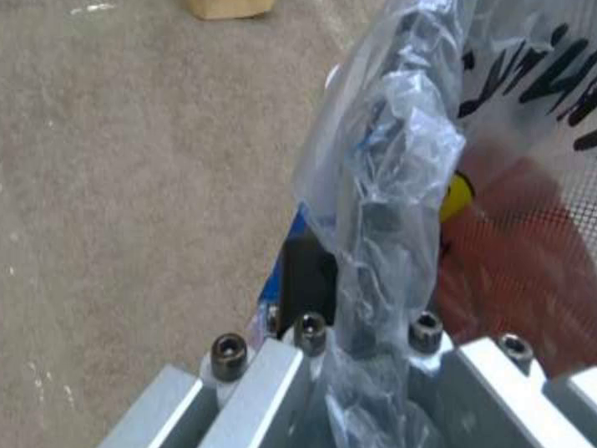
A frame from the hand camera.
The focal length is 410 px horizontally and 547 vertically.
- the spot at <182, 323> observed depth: 17.8 inches.
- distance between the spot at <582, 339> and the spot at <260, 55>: 21.1 inches.
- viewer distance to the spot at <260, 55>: 25.1 inches.
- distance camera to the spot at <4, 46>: 19.1 inches.
